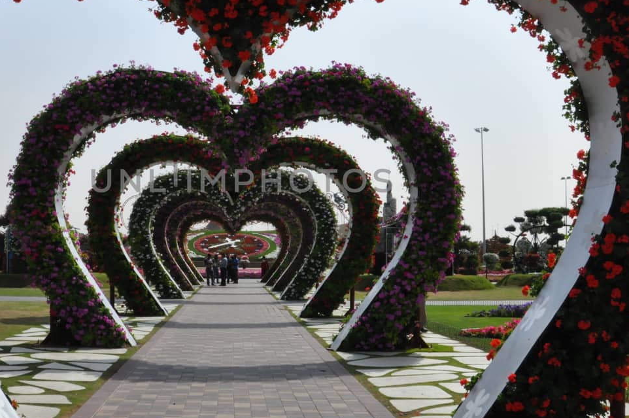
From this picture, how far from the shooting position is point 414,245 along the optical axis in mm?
11054

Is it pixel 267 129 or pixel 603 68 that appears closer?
pixel 603 68

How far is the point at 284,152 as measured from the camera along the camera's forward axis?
16.2 m

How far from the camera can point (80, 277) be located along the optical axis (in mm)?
11051

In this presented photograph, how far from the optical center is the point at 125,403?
734 cm

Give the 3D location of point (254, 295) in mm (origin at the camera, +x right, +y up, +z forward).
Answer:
(-2057, -2941, 26893)

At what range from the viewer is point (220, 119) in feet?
38.3

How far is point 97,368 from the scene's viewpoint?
9.38 meters

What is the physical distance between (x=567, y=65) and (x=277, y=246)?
6368 centimetres

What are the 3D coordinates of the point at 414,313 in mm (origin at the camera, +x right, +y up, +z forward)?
(1384, -1455, 11236)

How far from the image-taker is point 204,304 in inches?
865

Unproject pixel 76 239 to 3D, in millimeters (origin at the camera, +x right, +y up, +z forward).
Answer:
(-3727, -476, 12055)

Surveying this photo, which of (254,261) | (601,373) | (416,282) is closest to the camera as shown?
(601,373)

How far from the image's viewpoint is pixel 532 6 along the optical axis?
5.91m

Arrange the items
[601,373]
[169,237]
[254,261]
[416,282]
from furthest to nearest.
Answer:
1. [254,261]
2. [169,237]
3. [416,282]
4. [601,373]

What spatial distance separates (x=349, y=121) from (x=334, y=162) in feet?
14.5

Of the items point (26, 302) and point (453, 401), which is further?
point (26, 302)

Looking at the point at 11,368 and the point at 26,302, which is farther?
the point at 26,302

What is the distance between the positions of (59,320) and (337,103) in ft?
16.9

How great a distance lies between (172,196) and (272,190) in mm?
3944

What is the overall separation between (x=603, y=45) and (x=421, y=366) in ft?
18.1

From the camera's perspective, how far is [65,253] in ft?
36.0

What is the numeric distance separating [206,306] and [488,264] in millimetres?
27678
